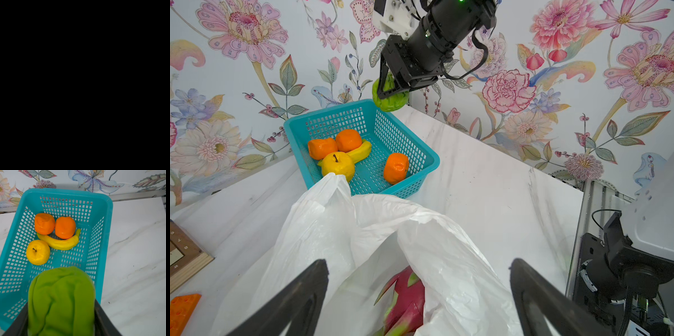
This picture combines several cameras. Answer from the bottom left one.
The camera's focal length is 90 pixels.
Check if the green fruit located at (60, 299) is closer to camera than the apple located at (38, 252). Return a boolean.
true
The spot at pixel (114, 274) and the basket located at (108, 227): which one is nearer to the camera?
the basket located at (108, 227)
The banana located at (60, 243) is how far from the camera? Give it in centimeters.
29.4 centimeters
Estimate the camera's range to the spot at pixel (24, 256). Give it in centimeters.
27.8 centimeters
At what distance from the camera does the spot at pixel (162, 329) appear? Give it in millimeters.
311 millimeters
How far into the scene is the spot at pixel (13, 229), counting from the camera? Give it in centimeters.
22.2 centimeters
